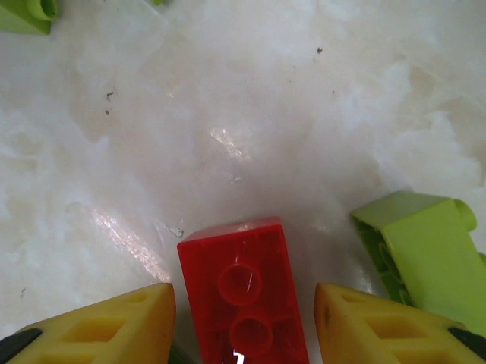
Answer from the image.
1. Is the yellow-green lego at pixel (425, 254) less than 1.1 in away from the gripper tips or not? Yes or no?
No.
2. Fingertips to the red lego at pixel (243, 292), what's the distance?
0.5 cm.
